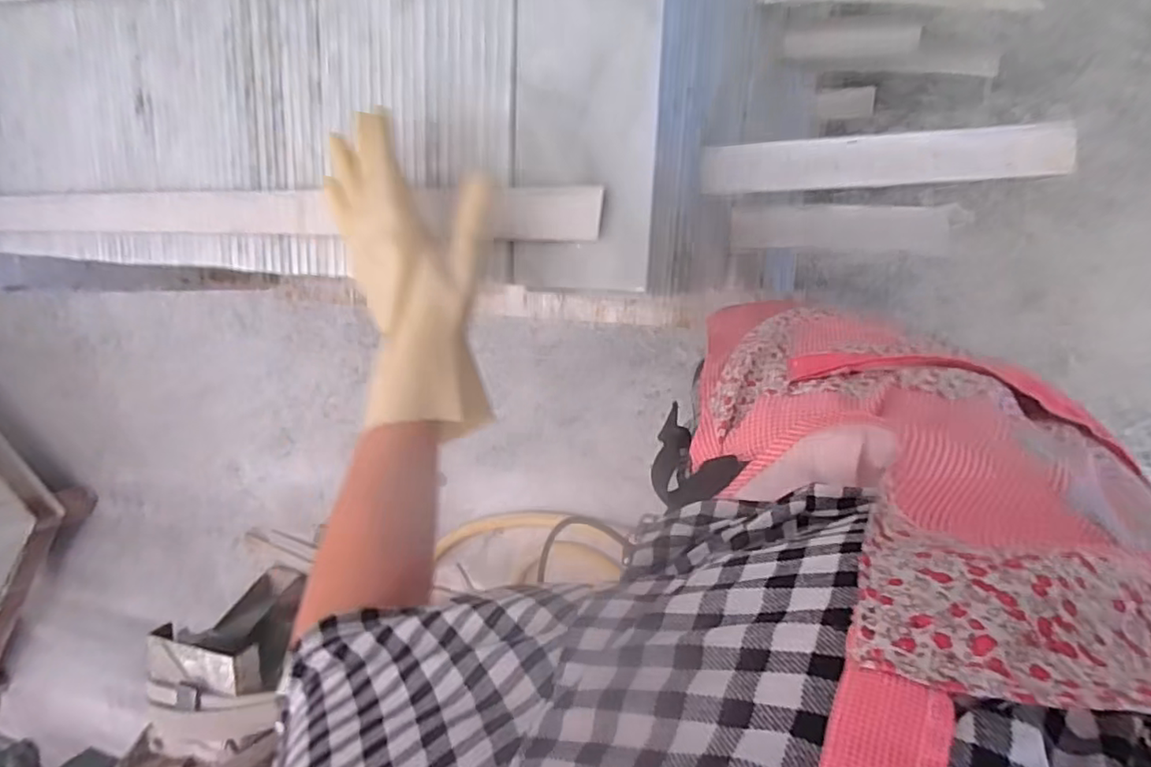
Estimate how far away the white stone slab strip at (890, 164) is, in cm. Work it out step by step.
Opposite edges: (702, 171), (1076, 147)
True size ≈ 28.1 cm
Size in the image = √((1076 − 702)² + (171 − 147)²) = 375 px
Focal length ≈ 620 px
Distance from the camera = focal length × true size ÷ size in the image = 620 × 28.1 ÷ 375 = 46.5 cm
